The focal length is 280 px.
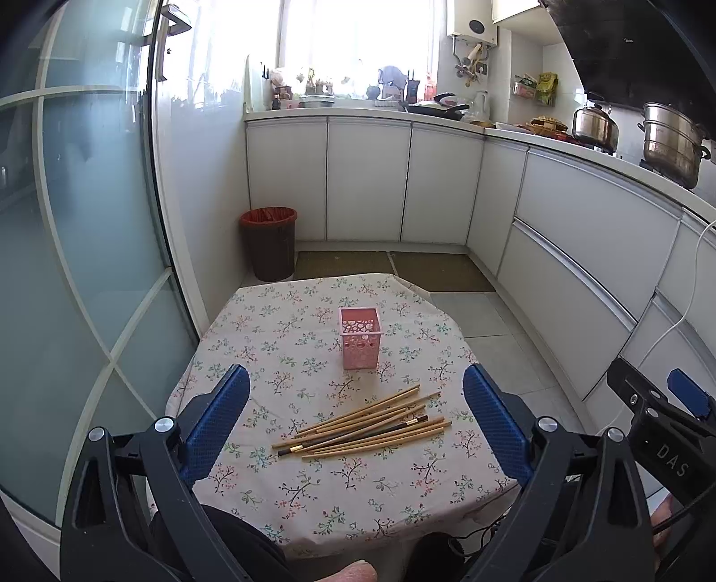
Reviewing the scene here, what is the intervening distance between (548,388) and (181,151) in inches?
55.72

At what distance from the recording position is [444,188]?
1.334 metres

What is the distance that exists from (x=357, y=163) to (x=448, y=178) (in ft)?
1.565

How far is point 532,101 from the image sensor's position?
1.173 m

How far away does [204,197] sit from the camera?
0.802 meters

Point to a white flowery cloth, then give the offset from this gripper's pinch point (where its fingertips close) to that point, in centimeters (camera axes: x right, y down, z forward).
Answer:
(286, 488), offset (-10.5, 25.4, 19.2)

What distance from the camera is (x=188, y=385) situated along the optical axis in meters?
0.451

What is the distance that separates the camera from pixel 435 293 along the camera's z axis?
49.24 inches

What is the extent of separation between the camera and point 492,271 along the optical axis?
4.136 ft

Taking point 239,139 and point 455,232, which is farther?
point 455,232

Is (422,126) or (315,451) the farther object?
(422,126)

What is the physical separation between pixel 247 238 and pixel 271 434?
0.984 metres

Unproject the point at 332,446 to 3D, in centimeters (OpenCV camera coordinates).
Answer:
(-4.1, 24.4, 39.0)

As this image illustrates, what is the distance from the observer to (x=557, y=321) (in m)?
0.787

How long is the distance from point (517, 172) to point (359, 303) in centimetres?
90.7

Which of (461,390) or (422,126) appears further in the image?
(422,126)

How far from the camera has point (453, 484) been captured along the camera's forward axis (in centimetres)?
33.1

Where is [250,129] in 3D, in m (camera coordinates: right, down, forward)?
(-0.518, -0.787, 1.089)
